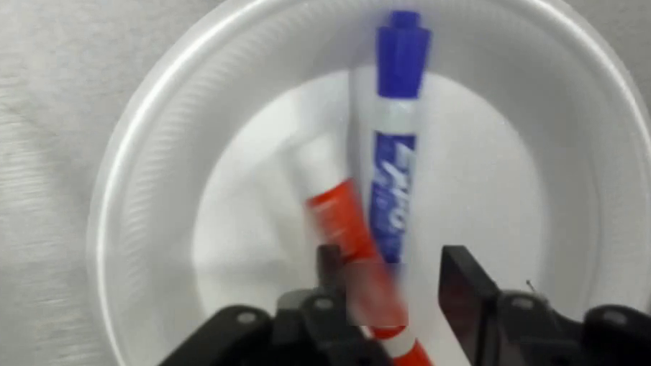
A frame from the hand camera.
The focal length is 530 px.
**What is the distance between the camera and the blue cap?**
The estimated depth of the blue cap from the camera is 17.1 cm.

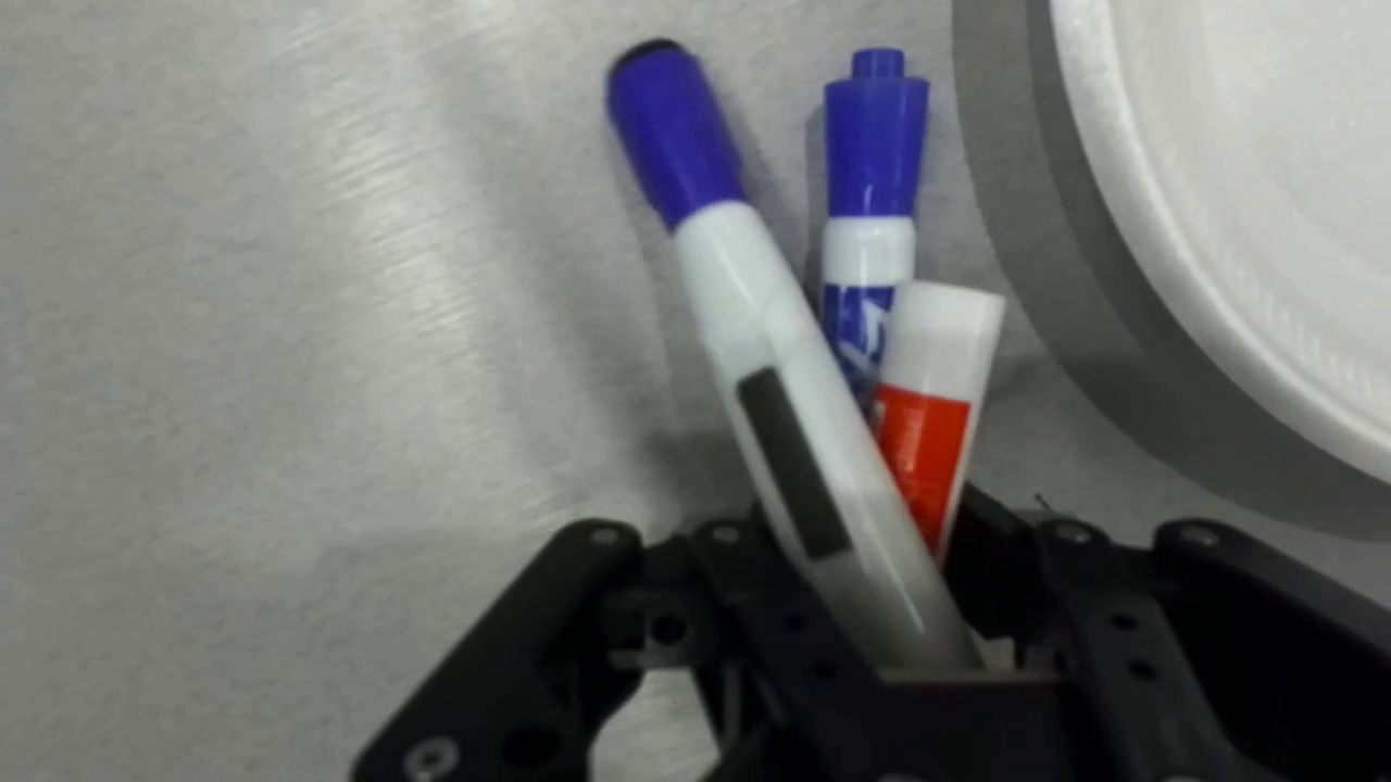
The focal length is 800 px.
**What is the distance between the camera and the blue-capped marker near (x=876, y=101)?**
The estimated depth of the blue-capped marker near (x=876, y=101) from the camera is 12.9 cm.

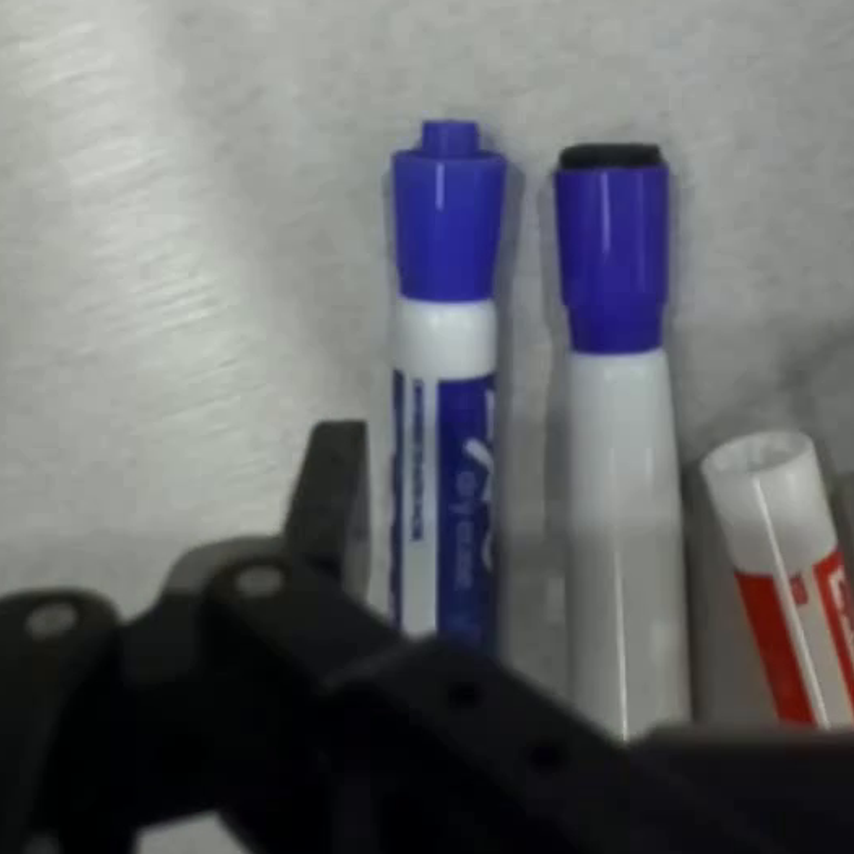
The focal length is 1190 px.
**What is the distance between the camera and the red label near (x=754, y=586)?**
The estimated depth of the red label near (x=754, y=586) from the camera is 19.7 cm.

